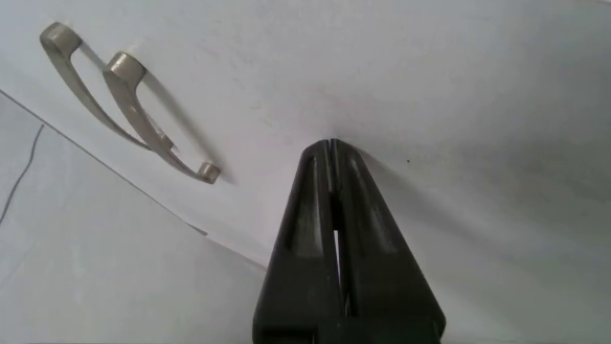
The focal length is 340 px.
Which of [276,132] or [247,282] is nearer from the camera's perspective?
[276,132]

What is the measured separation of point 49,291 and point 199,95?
42.96 inches

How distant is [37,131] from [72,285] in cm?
56.1

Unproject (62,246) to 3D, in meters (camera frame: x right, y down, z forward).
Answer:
(-0.700, 0.213, 0.987)

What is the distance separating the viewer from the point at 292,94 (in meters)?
0.12

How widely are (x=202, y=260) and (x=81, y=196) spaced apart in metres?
0.45

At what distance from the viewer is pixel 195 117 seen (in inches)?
7.01

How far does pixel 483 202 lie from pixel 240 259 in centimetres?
84.6

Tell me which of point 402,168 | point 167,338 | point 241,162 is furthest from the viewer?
point 167,338

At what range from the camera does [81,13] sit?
14.1 cm

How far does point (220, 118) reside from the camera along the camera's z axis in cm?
16.5

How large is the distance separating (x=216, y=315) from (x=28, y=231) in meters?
0.64

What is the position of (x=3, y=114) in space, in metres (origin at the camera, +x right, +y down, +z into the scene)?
(-1.054, -0.201, 1.197)

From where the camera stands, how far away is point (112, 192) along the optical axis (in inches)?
40.49

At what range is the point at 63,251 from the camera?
0.98 m

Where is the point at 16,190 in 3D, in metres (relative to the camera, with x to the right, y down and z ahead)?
(-0.906, 0.059, 1.074)

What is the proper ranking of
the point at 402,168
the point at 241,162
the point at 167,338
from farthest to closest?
the point at 167,338 → the point at 241,162 → the point at 402,168

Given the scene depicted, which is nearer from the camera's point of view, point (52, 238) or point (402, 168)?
point (402, 168)

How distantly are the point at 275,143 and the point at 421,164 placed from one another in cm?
7.0

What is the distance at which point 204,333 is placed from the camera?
2.818ft

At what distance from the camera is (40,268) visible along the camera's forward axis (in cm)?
97.3

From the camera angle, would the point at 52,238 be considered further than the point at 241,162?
Yes

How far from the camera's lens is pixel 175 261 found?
930 millimetres
